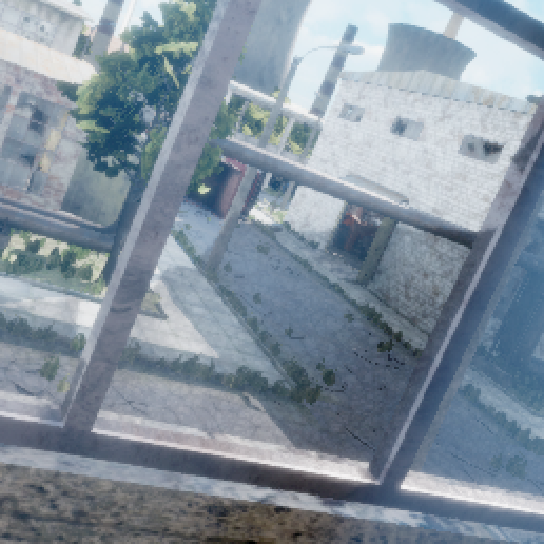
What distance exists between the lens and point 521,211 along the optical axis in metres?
1.83

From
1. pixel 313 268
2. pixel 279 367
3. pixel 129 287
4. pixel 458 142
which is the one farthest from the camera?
pixel 313 268

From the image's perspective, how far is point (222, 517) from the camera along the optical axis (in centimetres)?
172

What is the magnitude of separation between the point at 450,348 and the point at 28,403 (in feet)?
3.62

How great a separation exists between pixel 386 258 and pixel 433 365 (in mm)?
35644

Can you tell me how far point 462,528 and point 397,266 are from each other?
1362 inches

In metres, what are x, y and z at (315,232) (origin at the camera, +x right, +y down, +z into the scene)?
(2.68, -2.74, 44.11)

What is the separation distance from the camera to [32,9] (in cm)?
3941

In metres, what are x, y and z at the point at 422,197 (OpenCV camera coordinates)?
(7.76, -4.09, 35.76)

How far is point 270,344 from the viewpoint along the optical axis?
20.7 m

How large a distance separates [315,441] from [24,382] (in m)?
6.75

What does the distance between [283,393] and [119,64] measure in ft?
31.3

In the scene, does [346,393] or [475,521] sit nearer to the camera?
[475,521]

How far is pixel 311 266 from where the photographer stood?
35.5 metres

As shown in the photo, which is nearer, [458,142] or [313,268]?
[458,142]

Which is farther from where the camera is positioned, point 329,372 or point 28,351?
point 329,372

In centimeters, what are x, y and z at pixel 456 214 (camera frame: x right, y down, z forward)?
(881, -298, 3331)

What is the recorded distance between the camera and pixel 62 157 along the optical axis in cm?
2189

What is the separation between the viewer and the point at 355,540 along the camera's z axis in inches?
75.5

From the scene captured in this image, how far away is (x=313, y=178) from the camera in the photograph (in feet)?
72.0

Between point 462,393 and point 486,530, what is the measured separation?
24.2 metres

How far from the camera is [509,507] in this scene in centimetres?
223

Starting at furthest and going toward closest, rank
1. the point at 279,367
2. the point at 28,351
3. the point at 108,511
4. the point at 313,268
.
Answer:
the point at 313,268 → the point at 279,367 → the point at 28,351 → the point at 108,511
